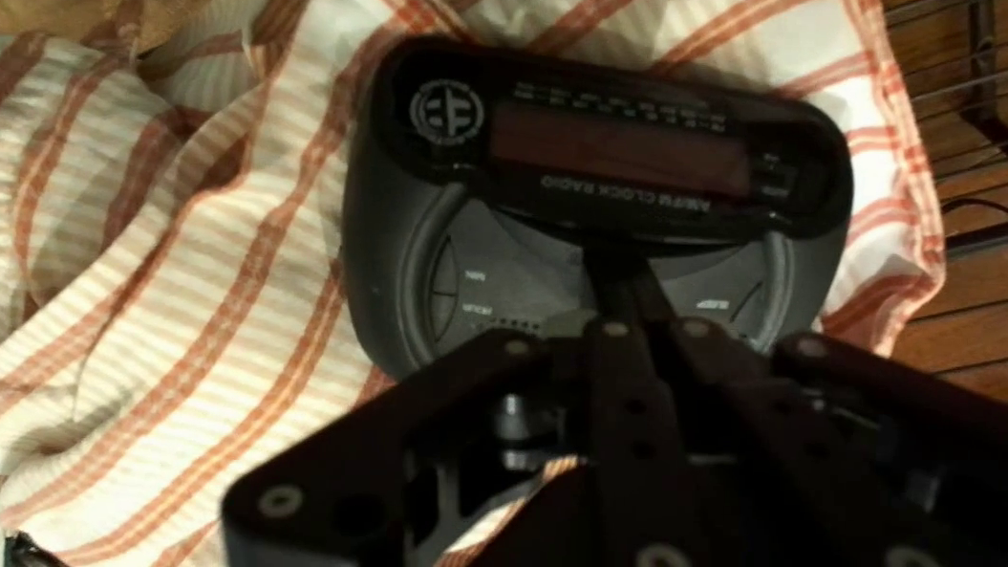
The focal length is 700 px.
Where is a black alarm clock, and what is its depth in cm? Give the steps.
Position in the image: (531, 157)
Edges: (344, 195), (832, 277)
Size in the image = √((832 − 344)² + (277 − 195)²) = 495 px
Physical size ≈ 13.6 cm
Depth = focal length × physical size ÷ size in the image = 700 × 13.6 ÷ 495 = 19.2 cm
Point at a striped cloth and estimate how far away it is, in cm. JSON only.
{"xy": [107, 187], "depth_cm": 19.9}
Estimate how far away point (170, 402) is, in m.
0.198
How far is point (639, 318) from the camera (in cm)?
13.6
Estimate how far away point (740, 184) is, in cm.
18.5
